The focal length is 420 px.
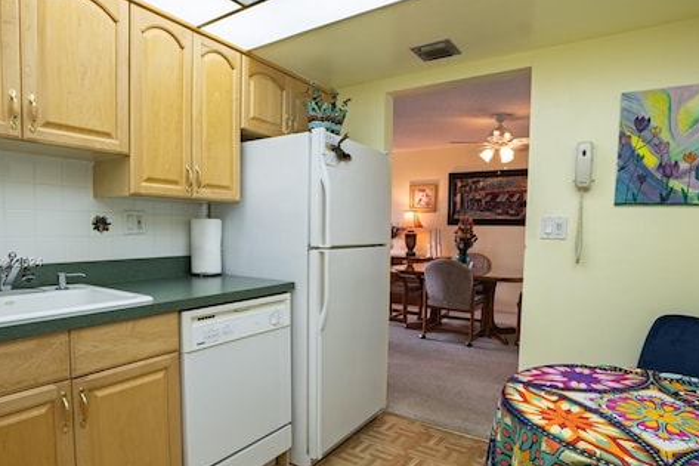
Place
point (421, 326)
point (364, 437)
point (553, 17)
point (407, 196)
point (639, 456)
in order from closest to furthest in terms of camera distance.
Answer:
1. point (639, 456)
2. point (553, 17)
3. point (364, 437)
4. point (421, 326)
5. point (407, 196)

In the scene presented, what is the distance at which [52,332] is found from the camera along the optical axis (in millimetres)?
1158

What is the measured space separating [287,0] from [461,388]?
2.70m

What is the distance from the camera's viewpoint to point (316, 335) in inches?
79.0

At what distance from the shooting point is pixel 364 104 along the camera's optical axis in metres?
2.87

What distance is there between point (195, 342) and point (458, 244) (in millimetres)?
3890

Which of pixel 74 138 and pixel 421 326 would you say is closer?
pixel 74 138

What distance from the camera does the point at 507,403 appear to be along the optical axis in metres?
1.07

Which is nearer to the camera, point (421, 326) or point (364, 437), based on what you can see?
point (364, 437)

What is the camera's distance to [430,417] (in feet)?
8.56

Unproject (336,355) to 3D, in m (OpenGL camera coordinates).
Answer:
(-0.07, -0.63, -2.13)

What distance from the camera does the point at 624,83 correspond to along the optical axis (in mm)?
2134

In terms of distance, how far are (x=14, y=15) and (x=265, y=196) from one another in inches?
44.7

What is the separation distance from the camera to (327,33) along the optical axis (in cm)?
213

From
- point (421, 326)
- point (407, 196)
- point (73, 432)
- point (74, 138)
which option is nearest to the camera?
point (73, 432)

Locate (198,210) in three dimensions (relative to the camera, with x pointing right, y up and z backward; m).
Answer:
(-0.86, 0.12, -2.38)

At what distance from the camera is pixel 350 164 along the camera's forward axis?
7.21ft

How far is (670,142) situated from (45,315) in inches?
100.0

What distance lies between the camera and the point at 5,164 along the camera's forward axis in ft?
5.26

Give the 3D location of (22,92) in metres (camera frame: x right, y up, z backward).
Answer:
(-1.09, 0.46, -1.39)

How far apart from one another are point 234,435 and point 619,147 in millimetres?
2202

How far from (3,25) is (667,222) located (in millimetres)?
2715

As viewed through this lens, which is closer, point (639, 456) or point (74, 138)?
point (639, 456)
